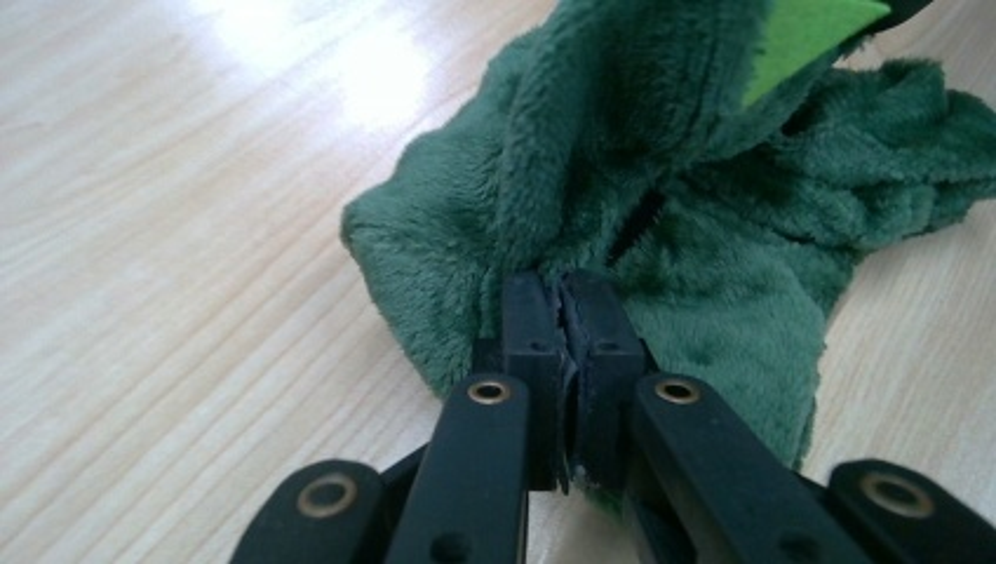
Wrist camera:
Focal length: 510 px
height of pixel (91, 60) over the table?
0.0in
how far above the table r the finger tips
1.4in
